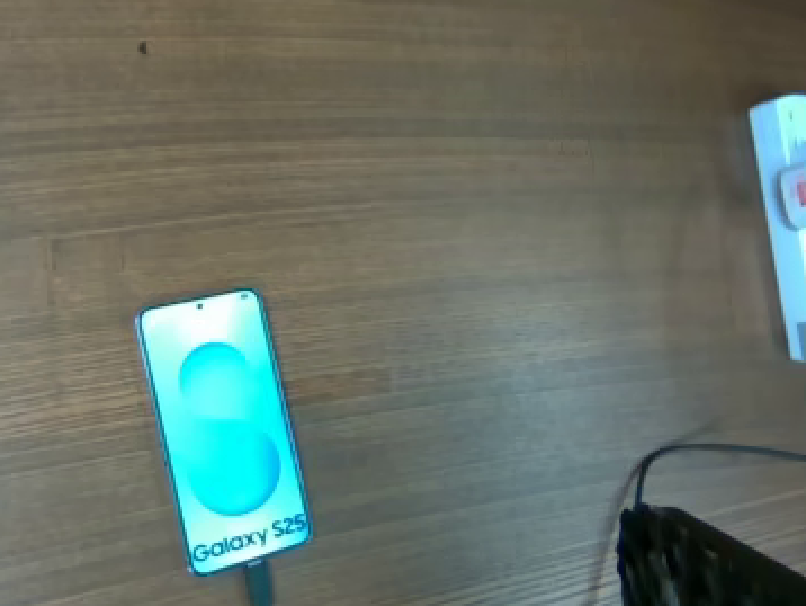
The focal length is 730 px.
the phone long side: 0.143 meters
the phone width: 0.068 meters
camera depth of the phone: 0.399 meters
